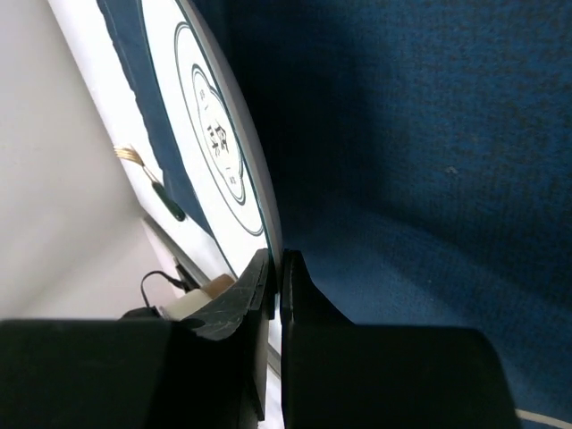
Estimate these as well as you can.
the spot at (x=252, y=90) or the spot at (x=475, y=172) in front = the spot at (x=475, y=172)
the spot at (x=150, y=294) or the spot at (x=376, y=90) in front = the spot at (x=376, y=90)
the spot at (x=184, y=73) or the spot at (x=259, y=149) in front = the spot at (x=259, y=149)
